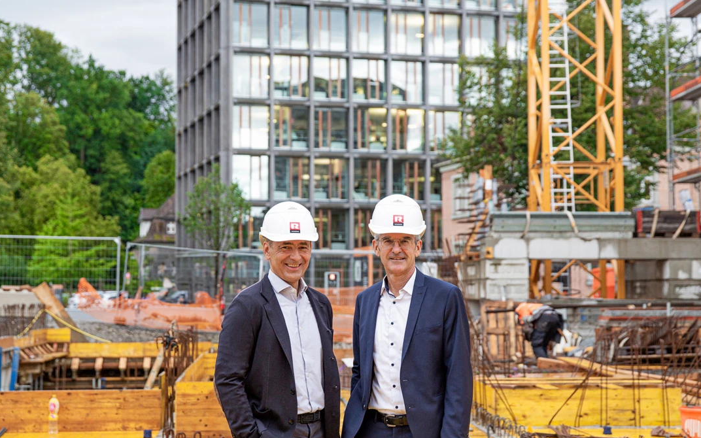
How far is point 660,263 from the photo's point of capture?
22.0m

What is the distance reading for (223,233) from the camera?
46806 mm

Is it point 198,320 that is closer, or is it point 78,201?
point 198,320

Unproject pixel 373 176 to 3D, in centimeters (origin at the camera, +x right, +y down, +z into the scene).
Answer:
(146, -278, 5741)

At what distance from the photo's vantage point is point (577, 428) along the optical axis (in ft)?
36.8

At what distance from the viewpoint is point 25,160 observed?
75.4 meters

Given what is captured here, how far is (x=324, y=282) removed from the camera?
37.6 m

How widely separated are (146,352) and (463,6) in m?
43.8

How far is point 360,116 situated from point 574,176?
69.9 ft

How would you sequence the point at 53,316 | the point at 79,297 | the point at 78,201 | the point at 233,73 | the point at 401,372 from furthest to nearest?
the point at 78,201, the point at 233,73, the point at 79,297, the point at 53,316, the point at 401,372

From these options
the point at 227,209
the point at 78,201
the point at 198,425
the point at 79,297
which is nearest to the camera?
the point at 198,425

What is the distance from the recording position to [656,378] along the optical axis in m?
12.3

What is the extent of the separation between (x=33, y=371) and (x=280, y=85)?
125 ft

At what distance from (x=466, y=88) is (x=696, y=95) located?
11.2m

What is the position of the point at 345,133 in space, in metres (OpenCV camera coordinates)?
(-0.32, -5.54, 57.08)

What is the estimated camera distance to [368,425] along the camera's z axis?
4763 millimetres

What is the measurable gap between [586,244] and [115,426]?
13491 millimetres

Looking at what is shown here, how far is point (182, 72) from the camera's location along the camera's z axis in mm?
67169

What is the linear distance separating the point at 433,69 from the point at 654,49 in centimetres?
2379

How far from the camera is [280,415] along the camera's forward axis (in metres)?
4.67

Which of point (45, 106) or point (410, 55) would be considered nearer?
point (410, 55)

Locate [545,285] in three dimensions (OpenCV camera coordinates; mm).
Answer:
(5653, 1923, 25656)

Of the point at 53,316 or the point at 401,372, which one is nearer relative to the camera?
the point at 401,372
